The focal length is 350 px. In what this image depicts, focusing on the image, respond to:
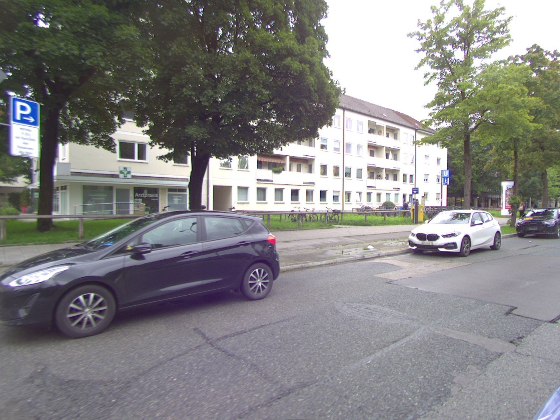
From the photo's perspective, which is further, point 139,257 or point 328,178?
point 328,178

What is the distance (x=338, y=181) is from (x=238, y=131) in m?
28.5

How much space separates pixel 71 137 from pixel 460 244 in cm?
1978

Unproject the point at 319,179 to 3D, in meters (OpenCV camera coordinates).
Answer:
(4.59, -3.32, 39.36)

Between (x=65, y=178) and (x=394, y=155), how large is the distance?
41849mm

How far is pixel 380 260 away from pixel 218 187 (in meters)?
26.1

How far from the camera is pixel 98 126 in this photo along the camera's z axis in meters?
17.8

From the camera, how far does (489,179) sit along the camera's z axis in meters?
61.7

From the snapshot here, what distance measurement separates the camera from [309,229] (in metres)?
17.2

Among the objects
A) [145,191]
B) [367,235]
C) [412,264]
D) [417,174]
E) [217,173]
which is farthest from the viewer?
[417,174]

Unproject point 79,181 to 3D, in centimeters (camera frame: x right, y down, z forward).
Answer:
(-1372, -187, 2460)

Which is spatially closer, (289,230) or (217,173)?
(289,230)

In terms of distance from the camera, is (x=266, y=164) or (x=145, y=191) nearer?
(x=145, y=191)

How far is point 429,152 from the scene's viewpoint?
180 feet

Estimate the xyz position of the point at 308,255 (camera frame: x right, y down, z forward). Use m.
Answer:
(0.85, 1.27, 10.13)

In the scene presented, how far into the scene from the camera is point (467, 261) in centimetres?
938

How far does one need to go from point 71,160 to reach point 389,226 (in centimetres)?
2137

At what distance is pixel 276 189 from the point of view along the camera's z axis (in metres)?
36.0

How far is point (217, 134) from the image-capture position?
12635mm

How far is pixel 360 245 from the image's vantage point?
1254 cm

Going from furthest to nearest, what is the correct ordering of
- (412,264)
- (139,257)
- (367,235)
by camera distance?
(367,235), (412,264), (139,257)

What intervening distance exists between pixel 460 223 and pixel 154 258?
32.1ft

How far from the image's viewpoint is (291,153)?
3643 cm
